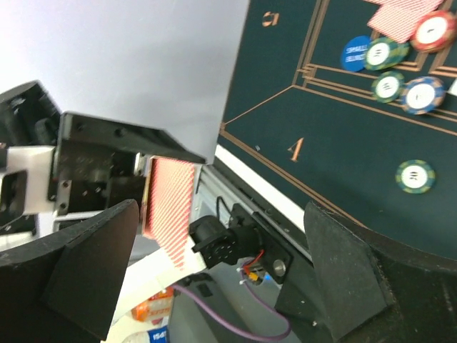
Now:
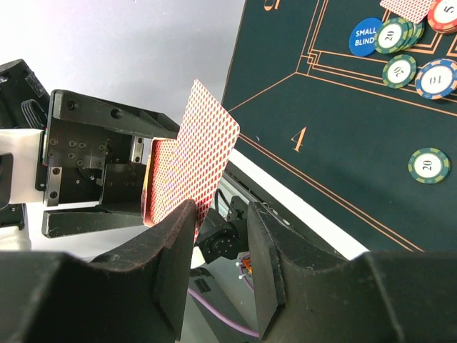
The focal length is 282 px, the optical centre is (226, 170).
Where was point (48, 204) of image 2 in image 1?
[59, 214]
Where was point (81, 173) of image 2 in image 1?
[88, 185]
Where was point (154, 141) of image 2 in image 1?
[153, 159]
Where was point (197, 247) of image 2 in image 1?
[197, 253]
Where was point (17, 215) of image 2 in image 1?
[30, 222]
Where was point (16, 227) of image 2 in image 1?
[30, 233]
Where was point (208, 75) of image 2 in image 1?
[211, 87]
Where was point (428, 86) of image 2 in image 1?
[413, 102]
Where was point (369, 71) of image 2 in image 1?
[360, 85]
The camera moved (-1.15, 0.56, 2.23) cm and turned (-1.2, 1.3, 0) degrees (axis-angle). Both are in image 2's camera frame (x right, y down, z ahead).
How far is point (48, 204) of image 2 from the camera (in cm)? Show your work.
Same point in image 1: (59, 214)
Lens distortion: small
Without the rotation = (59, 214) rotated by (1.2, -1.3, 0) degrees = (51, 209)
Disparity in y = 209 - 204 = 5 px, too small to triangulate
Estimated depth ≈ 22.5 cm
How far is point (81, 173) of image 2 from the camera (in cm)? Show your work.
Same point in image 1: (88, 185)
Lens distortion: small
Without the rotation = (88, 185) rotated by (1.2, -1.3, 0) degrees = (80, 179)
Disparity in y = 179 - 173 = 6 px, too small to triangulate
Estimated depth ≈ 24.2 cm
